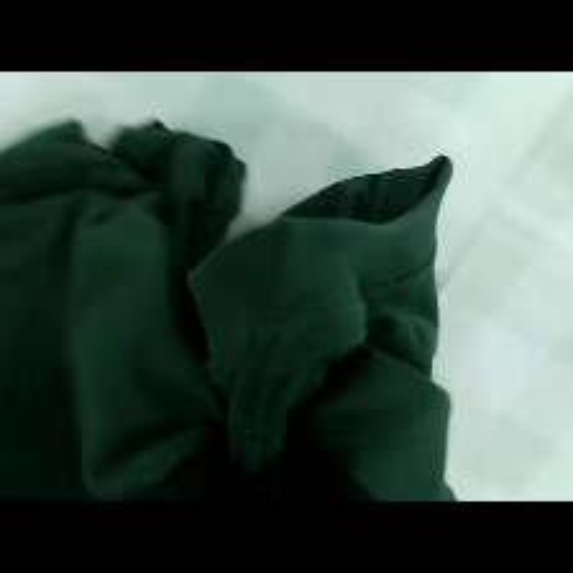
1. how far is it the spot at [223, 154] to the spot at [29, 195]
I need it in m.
0.097 m
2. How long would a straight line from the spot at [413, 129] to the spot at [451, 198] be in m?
0.041 m
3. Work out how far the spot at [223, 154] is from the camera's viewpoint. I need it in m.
0.292 m
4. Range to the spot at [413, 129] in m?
0.296 m
